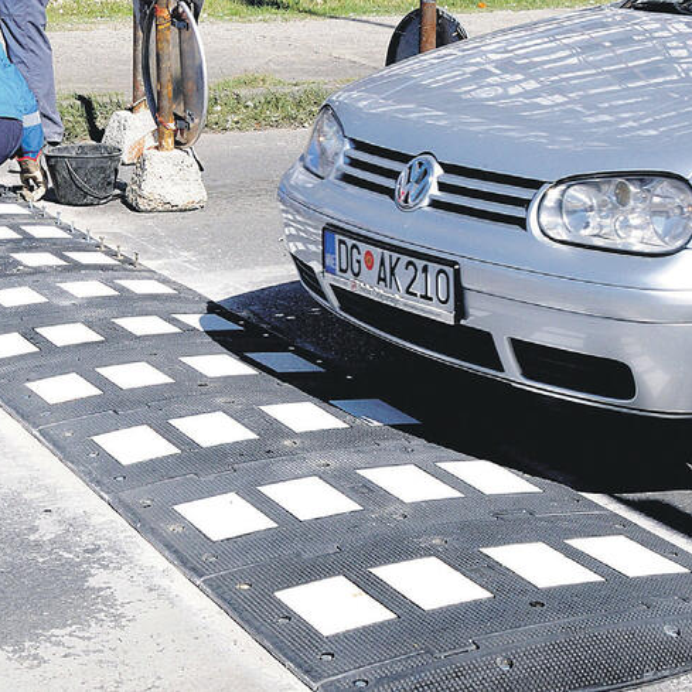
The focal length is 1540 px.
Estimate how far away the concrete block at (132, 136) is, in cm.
794.1
